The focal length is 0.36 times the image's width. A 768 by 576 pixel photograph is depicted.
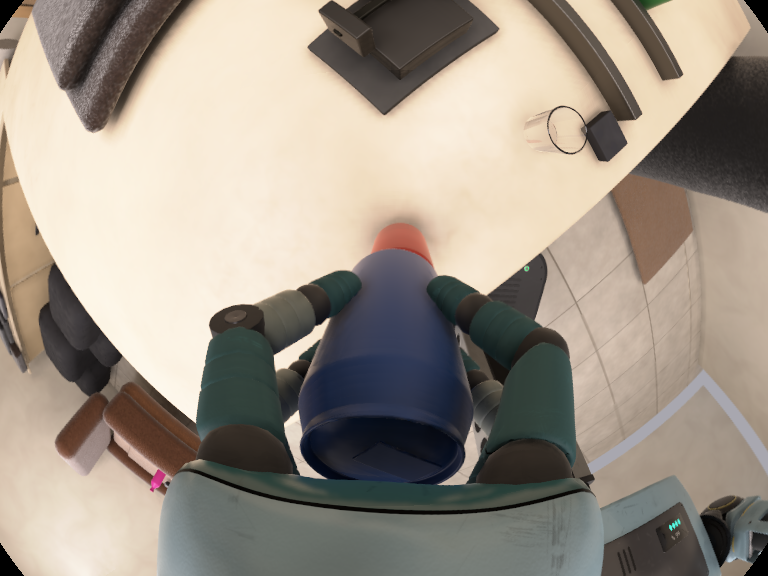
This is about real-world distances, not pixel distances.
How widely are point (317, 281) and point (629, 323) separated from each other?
188.5 centimetres

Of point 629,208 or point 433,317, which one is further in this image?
point 629,208

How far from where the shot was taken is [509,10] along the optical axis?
0.584 ft

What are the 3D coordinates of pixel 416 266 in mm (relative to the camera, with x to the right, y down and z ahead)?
(16, -11, 135)

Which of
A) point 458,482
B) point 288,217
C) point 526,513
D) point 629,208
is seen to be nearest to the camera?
point 526,513

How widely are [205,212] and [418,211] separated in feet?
0.893

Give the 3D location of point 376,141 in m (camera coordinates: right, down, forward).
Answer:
(-0.008, -0.153, 0.264)

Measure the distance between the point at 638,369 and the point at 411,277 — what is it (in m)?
2.312

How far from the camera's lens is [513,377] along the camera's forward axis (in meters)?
0.061

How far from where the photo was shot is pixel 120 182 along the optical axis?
281 millimetres

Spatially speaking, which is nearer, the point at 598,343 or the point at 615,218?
the point at 615,218

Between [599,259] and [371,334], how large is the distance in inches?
57.29

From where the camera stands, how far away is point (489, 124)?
0.808 feet

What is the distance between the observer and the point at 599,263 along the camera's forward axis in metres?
1.077

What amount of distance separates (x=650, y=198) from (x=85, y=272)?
2.060 m

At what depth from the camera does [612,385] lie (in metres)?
1.427

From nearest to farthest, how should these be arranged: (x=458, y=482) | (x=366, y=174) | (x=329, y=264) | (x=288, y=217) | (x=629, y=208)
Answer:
1. (x=366, y=174)
2. (x=288, y=217)
3. (x=329, y=264)
4. (x=629, y=208)
5. (x=458, y=482)

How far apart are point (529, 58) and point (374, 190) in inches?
9.61

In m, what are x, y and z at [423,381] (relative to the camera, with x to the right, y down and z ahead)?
(0.010, 0.024, 0.067)

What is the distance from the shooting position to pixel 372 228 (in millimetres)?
305

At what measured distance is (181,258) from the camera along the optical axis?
333mm

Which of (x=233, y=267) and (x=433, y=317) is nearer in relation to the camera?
(x=433, y=317)

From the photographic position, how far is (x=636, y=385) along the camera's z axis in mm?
1437
